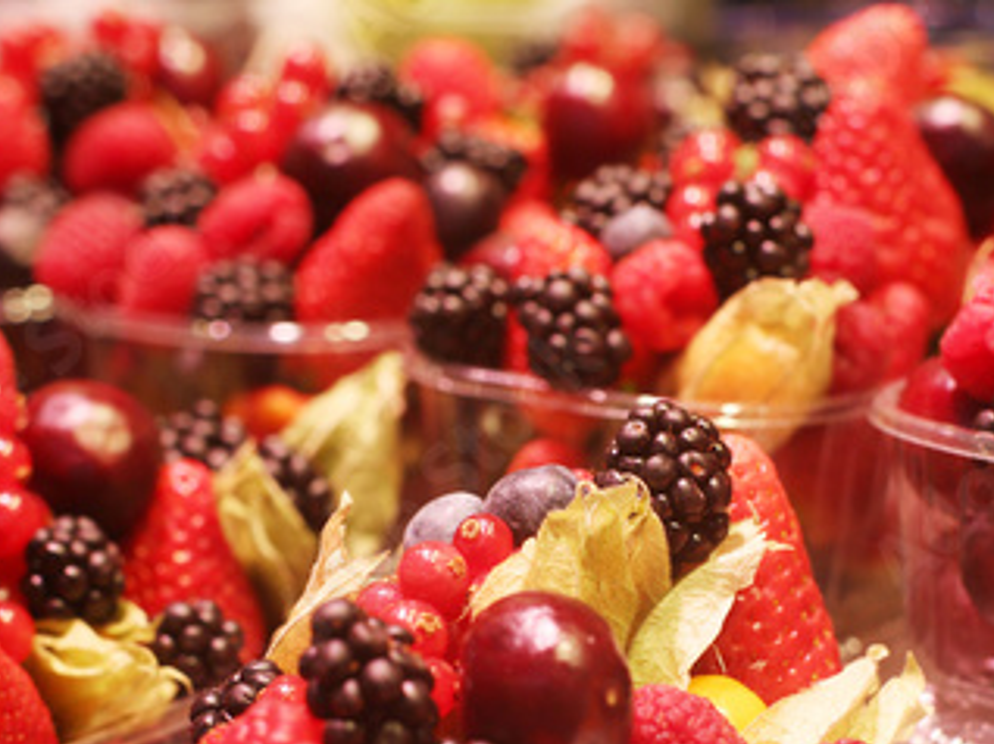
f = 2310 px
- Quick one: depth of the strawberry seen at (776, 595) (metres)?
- Its depth is about 0.357 m.
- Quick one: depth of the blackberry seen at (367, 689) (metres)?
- Its depth is about 0.300 m.
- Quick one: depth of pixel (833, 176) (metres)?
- Its depth is about 0.451 m.
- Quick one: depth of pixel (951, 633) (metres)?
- Its depth is about 0.395 m.
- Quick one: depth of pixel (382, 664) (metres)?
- Its depth is about 0.300 m.
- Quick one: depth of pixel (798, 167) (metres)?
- Its depth is about 0.455 m.
